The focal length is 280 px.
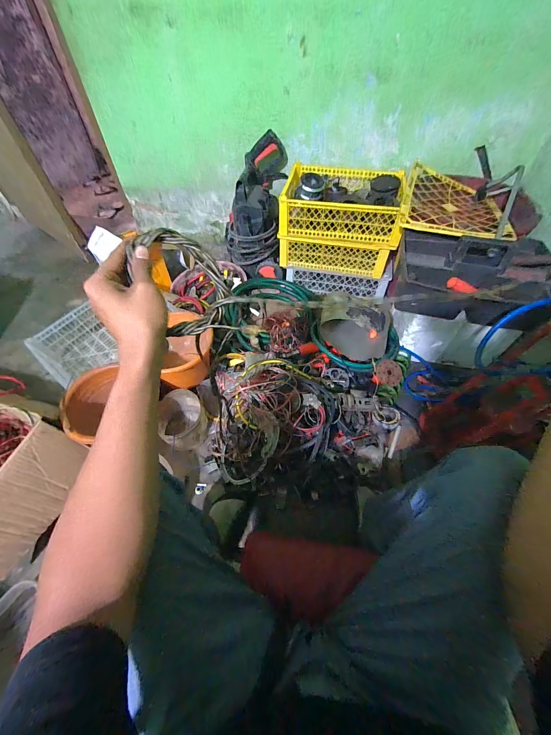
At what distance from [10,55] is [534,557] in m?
2.539

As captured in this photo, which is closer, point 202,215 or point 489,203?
point 489,203

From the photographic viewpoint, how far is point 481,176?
94.8 cm

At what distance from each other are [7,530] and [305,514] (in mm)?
681

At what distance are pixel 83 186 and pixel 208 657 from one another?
7.942ft

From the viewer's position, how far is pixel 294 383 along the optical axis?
0.781m

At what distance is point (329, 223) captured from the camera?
0.967 m

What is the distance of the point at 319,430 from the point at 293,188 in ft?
2.927

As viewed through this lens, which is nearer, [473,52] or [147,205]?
[473,52]

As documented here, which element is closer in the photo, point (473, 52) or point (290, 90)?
point (473, 52)

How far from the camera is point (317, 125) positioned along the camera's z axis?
0.997m

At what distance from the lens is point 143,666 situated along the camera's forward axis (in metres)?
0.313

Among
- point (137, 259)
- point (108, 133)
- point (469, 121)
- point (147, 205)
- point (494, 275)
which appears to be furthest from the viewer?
point (147, 205)

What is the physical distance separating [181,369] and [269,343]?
1.082 feet

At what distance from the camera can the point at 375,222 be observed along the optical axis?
92.8 cm

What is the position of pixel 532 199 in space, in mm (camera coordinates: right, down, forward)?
(777, -507, 851)

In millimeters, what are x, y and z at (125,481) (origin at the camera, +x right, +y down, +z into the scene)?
(-150, 114, 283)

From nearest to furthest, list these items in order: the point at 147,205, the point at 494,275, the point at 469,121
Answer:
1. the point at 494,275
2. the point at 469,121
3. the point at 147,205

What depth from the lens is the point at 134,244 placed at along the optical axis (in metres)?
0.316

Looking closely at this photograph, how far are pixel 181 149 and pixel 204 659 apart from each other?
1.511m

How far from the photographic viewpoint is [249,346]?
3.302 ft

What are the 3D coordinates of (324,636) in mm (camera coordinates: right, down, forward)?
(69, 380, 397)

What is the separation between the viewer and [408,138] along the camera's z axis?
0.962 meters
